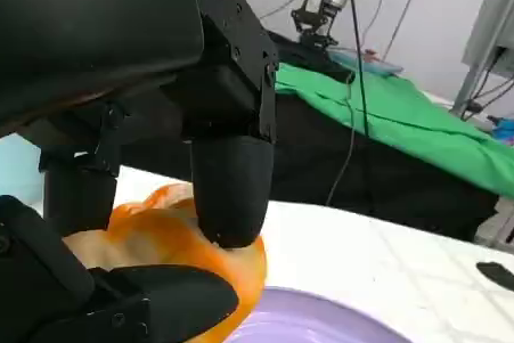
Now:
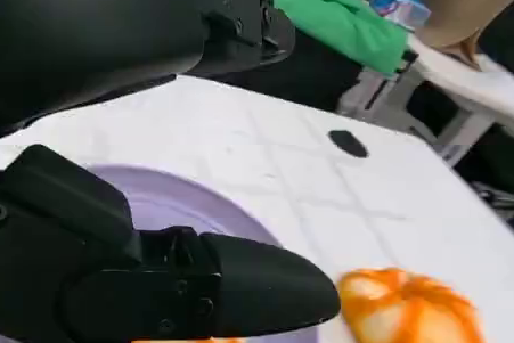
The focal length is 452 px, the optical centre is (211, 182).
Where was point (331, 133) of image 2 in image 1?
[479, 265]
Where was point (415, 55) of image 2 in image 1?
out of view
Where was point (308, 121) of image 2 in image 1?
[449, 252]
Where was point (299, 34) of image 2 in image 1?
[426, 166]
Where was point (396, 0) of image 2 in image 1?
out of view
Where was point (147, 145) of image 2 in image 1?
[293, 270]
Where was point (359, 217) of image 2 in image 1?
out of view
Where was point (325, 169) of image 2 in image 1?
[482, 303]
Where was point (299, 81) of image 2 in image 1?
[428, 212]
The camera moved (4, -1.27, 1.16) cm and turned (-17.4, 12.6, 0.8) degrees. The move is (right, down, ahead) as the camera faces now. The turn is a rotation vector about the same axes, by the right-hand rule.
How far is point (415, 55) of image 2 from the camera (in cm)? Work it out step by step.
In image 1: out of view, so can't triangulate
Depth ≈ 80.0 cm
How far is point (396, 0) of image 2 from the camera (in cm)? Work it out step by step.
In image 1: out of view, so can't triangulate
Depth ≈ 104.7 cm
